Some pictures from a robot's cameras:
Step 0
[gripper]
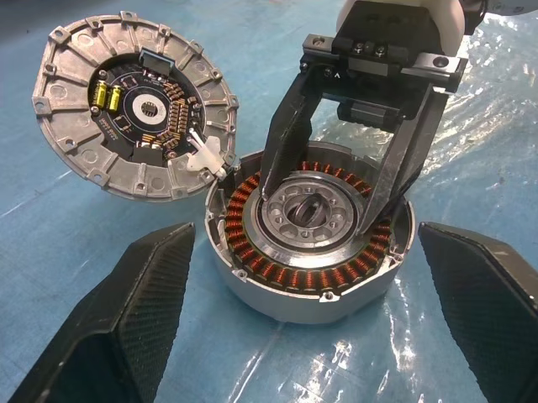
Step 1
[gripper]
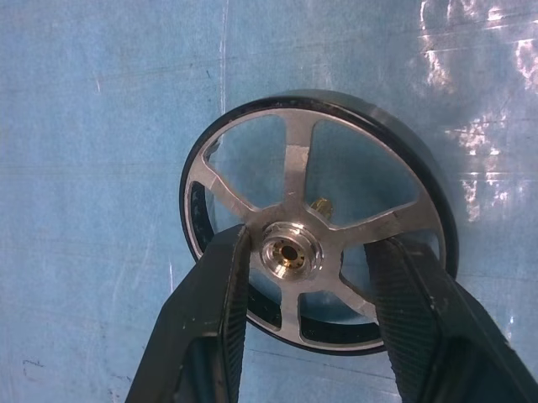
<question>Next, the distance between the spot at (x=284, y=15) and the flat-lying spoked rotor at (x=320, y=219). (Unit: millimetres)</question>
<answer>approx 73mm</answer>
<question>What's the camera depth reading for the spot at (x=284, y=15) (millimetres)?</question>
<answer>The camera is 113mm from the spot at (x=284, y=15).</answer>
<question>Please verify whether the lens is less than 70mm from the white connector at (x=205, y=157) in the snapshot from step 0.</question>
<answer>No</answer>
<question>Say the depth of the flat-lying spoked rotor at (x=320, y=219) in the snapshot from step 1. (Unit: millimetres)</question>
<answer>Depth: 92mm.</answer>
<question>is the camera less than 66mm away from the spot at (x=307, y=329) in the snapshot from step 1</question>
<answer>No</answer>
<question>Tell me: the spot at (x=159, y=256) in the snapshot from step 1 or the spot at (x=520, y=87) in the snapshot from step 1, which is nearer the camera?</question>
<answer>The spot at (x=520, y=87) in the snapshot from step 1 is the nearer one.</answer>
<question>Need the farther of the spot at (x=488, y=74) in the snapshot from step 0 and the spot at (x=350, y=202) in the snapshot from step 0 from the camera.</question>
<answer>The spot at (x=488, y=74) in the snapshot from step 0 is the farther one.</answer>
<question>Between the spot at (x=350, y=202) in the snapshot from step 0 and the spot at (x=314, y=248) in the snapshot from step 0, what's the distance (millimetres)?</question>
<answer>~34mm</answer>
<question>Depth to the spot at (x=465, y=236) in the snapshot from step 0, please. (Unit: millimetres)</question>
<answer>About 82mm.</answer>
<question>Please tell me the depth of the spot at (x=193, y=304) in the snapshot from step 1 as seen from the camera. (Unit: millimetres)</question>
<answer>It's roughly 67mm from the lens.</answer>
